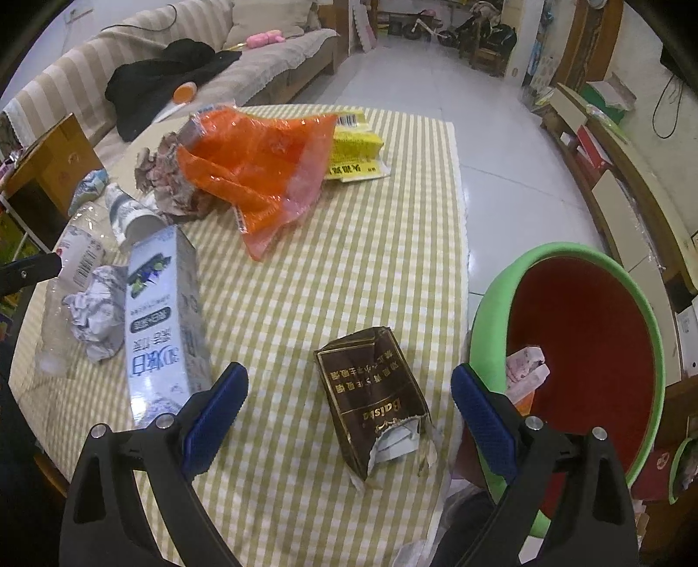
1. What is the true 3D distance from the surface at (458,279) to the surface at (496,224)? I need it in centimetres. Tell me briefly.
Around 78.7 cm.
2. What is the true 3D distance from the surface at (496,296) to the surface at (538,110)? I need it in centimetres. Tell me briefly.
Around 231.2 cm.
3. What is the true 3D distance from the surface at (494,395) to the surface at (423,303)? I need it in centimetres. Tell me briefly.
Around 10.2 cm.
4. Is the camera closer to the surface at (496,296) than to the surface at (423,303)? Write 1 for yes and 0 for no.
1
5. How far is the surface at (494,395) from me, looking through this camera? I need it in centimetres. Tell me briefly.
It's about 8.2 cm away.
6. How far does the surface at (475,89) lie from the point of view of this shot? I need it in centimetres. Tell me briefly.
The depth is 147.2 cm.
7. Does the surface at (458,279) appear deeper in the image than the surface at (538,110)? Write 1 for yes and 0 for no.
0
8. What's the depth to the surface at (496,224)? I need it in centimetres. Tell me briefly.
Estimated at 80.7 cm.
